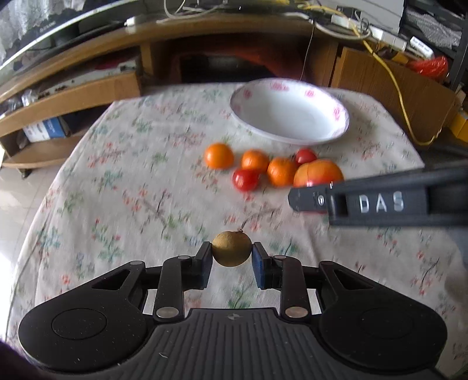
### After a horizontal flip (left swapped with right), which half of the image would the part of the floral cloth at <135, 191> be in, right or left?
Right.

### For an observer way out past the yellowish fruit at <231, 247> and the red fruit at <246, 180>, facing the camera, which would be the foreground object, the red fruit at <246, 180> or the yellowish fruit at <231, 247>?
The red fruit.

